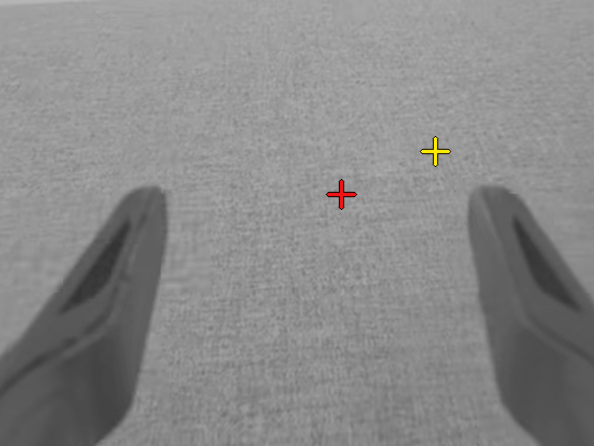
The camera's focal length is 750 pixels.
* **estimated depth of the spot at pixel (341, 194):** 23 centimeters
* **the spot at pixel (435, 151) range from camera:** 24 centimeters
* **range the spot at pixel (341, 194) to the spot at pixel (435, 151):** 4 centimeters
